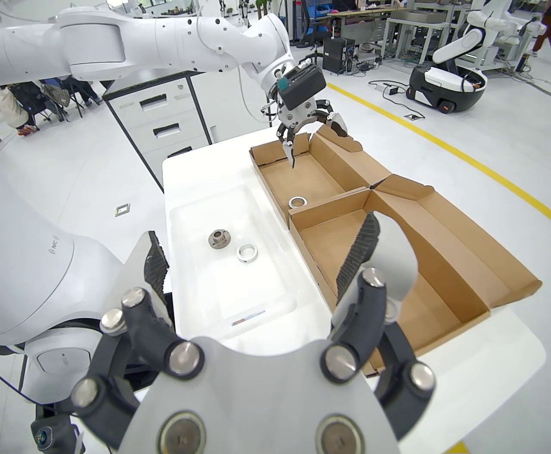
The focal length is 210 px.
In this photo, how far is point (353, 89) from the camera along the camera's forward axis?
268.5cm

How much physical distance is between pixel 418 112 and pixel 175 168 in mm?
2583

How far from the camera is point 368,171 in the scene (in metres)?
0.573

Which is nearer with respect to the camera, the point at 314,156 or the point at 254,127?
the point at 314,156

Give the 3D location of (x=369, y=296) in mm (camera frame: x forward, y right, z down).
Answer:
(71, 36, 28)

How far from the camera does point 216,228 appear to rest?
1.821 feet

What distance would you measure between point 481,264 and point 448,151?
1783 millimetres

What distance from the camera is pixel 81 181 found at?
6.844 feet

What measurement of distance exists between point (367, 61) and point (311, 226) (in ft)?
13.162

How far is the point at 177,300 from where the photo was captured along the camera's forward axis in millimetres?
431

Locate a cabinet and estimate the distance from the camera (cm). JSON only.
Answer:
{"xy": [163, 125], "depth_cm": 101.0}

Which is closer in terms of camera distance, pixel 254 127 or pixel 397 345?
pixel 397 345

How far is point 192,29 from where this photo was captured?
323mm

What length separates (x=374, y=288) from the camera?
2.88 inches

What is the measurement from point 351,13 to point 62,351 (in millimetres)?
4593

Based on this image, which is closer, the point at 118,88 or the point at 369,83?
the point at 118,88

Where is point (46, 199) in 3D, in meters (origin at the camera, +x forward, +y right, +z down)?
(1.982, -2.191, -0.180)

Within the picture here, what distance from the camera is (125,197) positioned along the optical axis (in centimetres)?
178.3
